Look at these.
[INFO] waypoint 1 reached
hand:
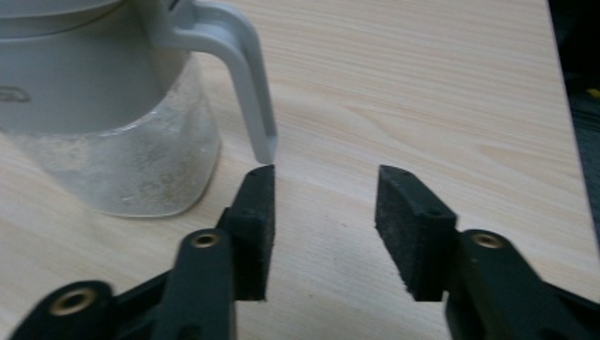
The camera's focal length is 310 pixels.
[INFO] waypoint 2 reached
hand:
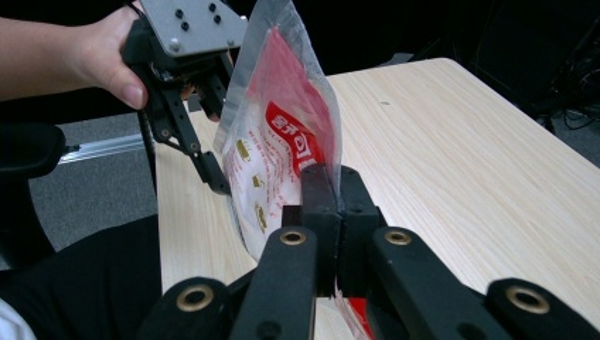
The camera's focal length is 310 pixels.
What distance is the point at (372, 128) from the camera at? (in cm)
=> approximately 48.5 centimeters
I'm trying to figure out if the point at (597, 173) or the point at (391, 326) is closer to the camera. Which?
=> the point at (391, 326)
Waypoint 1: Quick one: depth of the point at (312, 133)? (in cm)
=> approximately 19.9 centimeters
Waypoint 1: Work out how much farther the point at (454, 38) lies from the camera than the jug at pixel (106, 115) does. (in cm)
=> approximately 16.1 centimeters
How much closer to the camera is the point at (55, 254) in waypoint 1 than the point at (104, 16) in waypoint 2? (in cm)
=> 80.9 centimeters
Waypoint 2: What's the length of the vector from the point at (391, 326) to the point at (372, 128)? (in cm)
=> approximately 44.0 centimeters
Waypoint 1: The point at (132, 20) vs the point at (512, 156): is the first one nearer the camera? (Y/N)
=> Y
